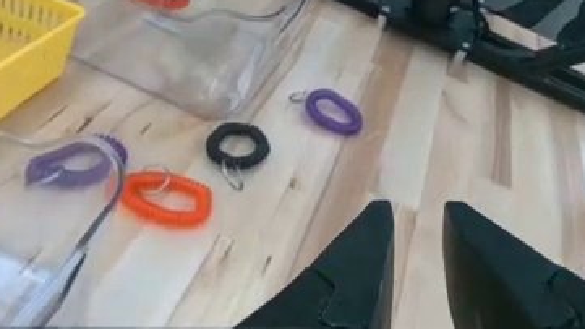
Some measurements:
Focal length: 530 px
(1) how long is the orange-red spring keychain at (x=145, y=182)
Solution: 0.060 m.
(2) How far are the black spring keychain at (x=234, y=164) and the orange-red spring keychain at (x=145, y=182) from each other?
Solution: 0.066 m.
